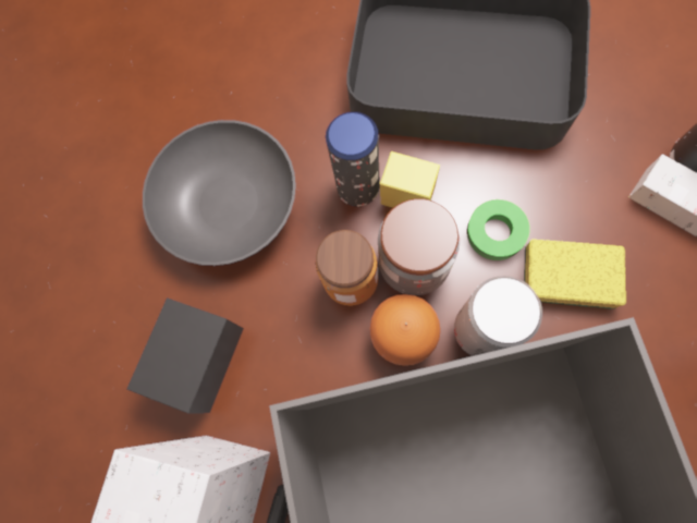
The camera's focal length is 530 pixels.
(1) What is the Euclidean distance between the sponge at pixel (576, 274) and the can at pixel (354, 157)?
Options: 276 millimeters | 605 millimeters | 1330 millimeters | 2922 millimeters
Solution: 276 millimeters
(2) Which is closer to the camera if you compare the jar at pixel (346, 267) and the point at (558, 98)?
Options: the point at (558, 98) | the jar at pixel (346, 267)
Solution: the jar at pixel (346, 267)
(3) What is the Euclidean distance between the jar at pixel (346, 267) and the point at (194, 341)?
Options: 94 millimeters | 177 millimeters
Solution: 177 millimeters
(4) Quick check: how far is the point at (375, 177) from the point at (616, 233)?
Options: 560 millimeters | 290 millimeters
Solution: 290 millimeters
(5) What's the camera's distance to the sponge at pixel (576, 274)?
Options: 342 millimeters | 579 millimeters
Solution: 579 millimeters
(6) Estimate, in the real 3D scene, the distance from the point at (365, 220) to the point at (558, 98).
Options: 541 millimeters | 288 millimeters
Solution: 288 millimeters
